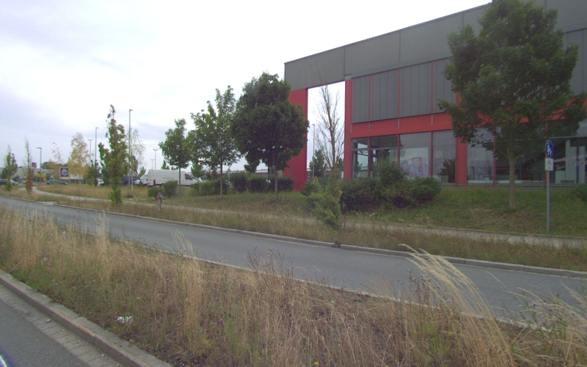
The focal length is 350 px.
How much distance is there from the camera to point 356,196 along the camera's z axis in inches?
704

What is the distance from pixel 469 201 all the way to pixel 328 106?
9.22 m

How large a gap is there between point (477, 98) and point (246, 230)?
404 inches

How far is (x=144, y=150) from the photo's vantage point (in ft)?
114

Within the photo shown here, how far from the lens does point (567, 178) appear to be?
19547mm

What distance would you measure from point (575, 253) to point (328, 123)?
734 centimetres

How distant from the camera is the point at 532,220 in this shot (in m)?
13.9

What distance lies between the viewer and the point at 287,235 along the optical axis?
11.6 metres

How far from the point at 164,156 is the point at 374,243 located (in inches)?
905

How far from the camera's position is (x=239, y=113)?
2044cm

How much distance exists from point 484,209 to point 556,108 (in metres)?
4.67

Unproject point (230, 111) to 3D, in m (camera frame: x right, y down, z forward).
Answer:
(-4.51, -5.03, 25.10)

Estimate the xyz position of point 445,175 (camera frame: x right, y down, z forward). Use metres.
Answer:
(9.75, -0.48, 23.12)

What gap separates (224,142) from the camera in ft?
82.9

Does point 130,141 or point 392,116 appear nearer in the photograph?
point 392,116

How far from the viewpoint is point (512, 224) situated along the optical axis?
13.9 m

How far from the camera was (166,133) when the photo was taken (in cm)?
2806

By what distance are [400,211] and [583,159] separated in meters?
10.9

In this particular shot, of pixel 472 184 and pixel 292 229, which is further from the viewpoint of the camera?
pixel 472 184

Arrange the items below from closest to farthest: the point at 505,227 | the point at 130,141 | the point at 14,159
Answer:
the point at 505,227, the point at 130,141, the point at 14,159

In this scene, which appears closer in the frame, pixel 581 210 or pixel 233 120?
pixel 581 210

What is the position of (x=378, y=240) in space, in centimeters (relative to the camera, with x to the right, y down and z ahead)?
(244, 159, 1028)

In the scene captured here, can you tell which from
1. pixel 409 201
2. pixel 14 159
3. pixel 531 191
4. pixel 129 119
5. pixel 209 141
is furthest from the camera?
pixel 129 119
